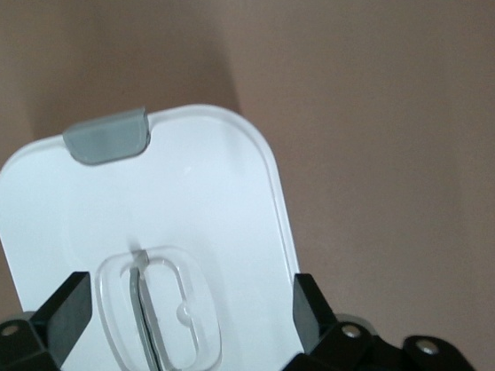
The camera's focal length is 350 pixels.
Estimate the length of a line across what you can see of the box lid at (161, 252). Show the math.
True size ≈ 23.4 cm
Edges: (15, 285), (288, 225)
Size in pixels = √((288 − 15)² + (285 − 225)²) = 280 px
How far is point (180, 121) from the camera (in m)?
0.25
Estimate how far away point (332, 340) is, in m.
0.10
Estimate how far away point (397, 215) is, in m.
0.41
